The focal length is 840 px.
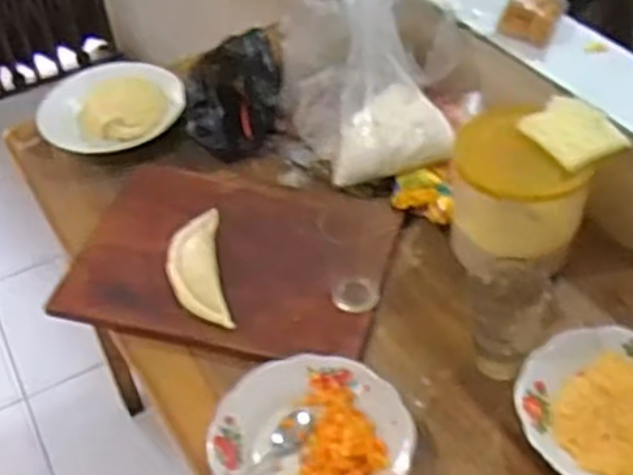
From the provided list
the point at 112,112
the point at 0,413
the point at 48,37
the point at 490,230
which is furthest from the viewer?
the point at 48,37

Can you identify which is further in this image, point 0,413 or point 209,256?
point 0,413

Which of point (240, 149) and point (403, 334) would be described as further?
point (240, 149)

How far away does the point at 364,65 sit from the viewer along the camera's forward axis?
108.2 centimetres

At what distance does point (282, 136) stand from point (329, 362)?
0.44 meters

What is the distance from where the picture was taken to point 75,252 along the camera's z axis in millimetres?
1092

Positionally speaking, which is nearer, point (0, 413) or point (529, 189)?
point (529, 189)

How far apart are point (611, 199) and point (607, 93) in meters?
0.13

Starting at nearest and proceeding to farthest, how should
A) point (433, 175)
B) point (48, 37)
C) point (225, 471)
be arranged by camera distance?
point (225, 471), point (433, 175), point (48, 37)

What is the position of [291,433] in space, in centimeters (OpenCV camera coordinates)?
(-2.6, 20.5, 87.1)

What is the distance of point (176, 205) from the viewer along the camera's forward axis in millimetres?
1100

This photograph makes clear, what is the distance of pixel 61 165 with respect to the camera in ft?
3.92

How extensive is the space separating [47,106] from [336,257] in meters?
0.53

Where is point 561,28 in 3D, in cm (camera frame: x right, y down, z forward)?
(31.2, -26.7, 109.2)

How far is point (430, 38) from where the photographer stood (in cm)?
114.4

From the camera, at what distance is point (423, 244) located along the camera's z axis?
1.06 metres

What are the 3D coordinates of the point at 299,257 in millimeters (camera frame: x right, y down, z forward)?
(-21, 25, 1047)

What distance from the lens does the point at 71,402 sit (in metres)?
1.77

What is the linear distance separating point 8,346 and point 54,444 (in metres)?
0.32

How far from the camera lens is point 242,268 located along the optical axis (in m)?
1.04

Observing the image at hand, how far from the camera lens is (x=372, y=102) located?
1.10 metres

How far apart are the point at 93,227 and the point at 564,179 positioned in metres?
0.60

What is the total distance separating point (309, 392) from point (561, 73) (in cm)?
51.4
